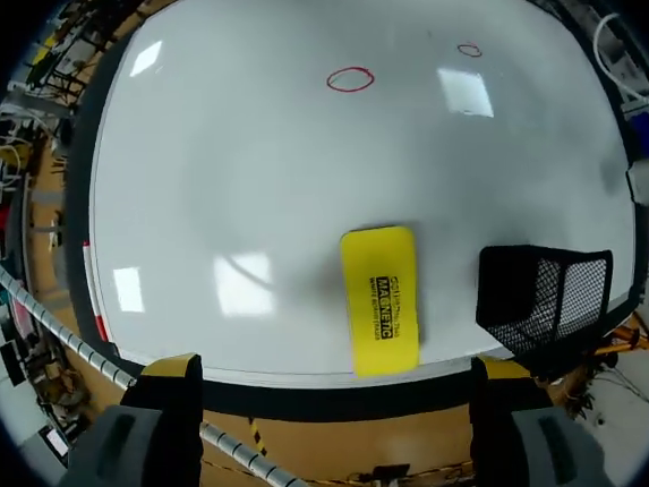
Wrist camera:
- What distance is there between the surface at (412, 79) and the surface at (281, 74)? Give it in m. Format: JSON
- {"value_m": 0.119}
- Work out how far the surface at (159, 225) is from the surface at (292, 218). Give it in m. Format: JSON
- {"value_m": 0.140}
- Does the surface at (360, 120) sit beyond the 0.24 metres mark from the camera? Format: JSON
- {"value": false}
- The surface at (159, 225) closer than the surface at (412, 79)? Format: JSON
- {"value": false}
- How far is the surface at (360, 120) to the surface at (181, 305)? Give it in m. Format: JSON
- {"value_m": 0.231}
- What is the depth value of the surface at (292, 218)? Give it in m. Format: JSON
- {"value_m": 0.183}
